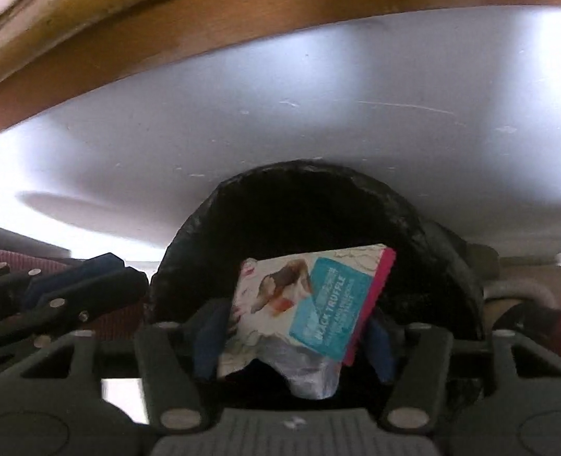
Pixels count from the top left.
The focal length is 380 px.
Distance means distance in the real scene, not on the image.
pixel (302, 120) → pixel (301, 299) length: 14.0 centimetres
estimated depth of pixel (302, 120): 23.4 centimetres
pixel (130, 224) → pixel (64, 159) length: 22.2 centimetres
pixel (55, 345) to pixel (345, 59) straight line: 16.7 centimetres
estimated depth of pixel (301, 299): 12.6 centimetres
